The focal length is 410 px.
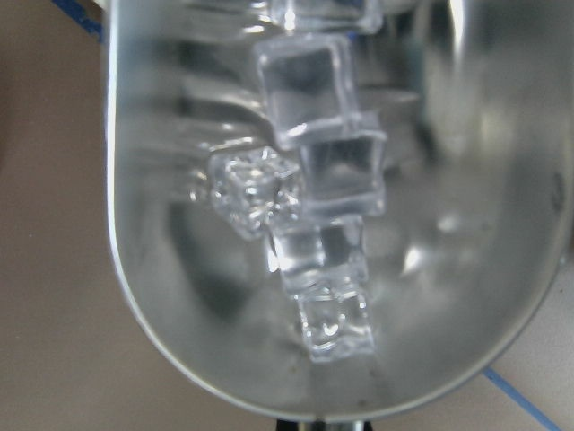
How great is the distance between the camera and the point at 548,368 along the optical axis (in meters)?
0.410

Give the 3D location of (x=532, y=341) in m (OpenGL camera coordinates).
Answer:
(0.233, -0.121, -0.394)

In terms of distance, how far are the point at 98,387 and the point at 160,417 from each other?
64 millimetres

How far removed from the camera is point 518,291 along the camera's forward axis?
0.824 ft

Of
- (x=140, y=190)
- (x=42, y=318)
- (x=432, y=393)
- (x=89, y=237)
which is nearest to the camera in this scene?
(x=432, y=393)

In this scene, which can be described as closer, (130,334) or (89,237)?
(89,237)

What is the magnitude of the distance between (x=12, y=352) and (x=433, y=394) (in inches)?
13.05

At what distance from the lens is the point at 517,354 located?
15.69 inches

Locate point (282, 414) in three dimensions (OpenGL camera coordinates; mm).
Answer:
(-2, -78, -162)

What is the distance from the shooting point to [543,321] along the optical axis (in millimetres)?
387

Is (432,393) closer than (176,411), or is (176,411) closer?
(432,393)

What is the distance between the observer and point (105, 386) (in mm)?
362

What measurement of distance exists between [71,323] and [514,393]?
1.386 ft

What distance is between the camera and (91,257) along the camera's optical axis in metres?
0.317

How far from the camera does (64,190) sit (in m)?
0.297

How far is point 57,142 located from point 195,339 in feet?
0.578

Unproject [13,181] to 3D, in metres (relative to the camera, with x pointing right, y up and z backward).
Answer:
(-0.193, 0.023, -0.291)

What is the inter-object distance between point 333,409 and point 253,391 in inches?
1.39

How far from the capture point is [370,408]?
0.570 ft

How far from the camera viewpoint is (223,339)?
21.1 centimetres

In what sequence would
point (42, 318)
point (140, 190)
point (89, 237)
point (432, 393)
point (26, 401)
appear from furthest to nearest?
point (26, 401) → point (42, 318) → point (89, 237) → point (140, 190) → point (432, 393)

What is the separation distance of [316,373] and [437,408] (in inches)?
11.01

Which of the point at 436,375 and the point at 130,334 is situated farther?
the point at 130,334
